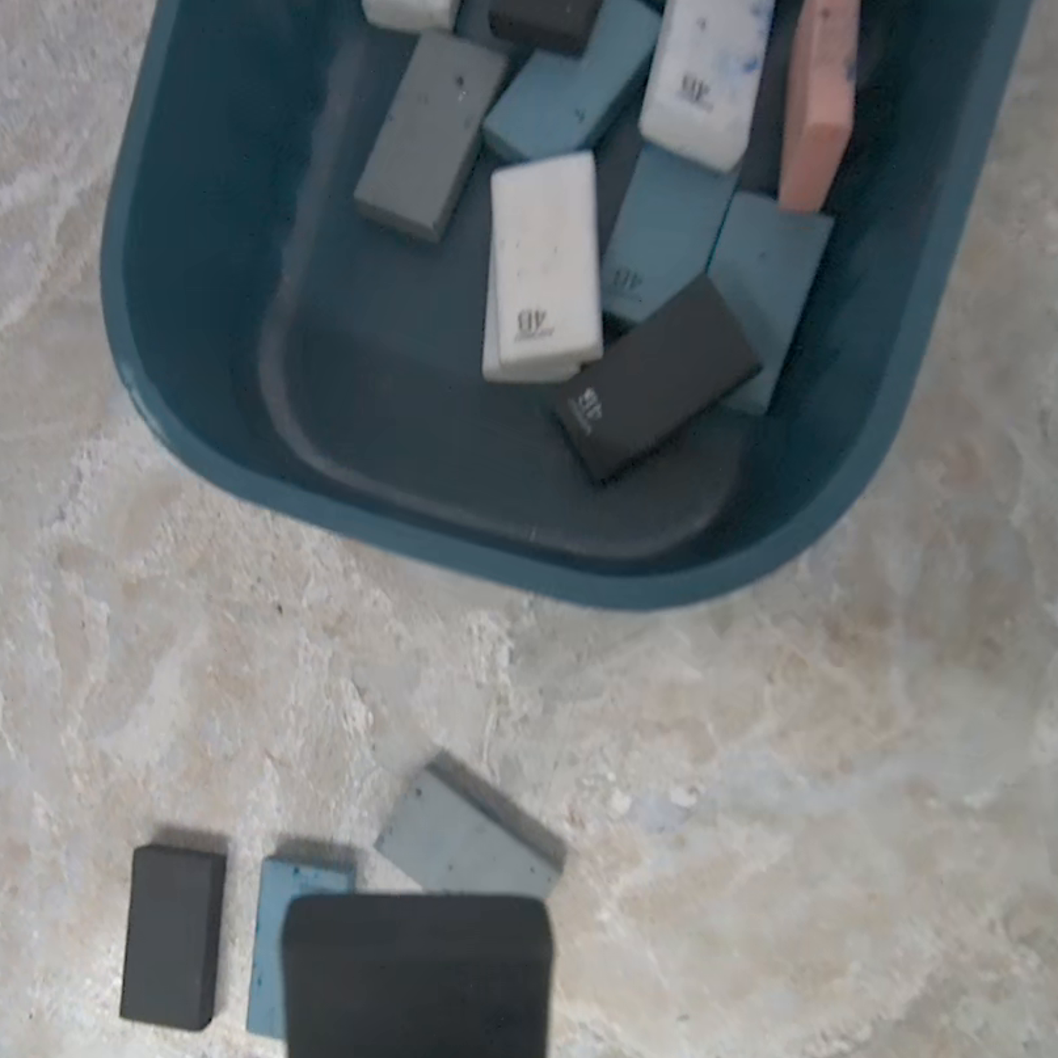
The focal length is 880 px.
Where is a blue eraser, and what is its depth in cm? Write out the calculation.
Position in the image: (553, 113)
Edge pixels: (535, 52), (618, 114)
Size in pixels = √((618 - 535)² + (114 - 52)²) = 104 px
Actual size ≈ 2.6 cm
Distance from the camera = focal length · actual size / size in pixels = 880 · 2.6 / 104 = 22.0 cm
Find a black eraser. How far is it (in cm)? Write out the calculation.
Position in the image: (677, 365)
Edge pixels: (621, 338), (685, 424)
Size in pixels = √((685 - 621)² + (424 - 338)²) = 107 px
Actual size ≈ 2.5 cm
Distance from the camera = focal length · actual size / size in pixels = 880 · 2.5 / 107 = 20.6 cm
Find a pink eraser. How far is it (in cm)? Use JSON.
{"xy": [825, 37], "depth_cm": 19.4}
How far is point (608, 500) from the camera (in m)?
0.227
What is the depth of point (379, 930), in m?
0.081
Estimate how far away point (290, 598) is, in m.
0.248
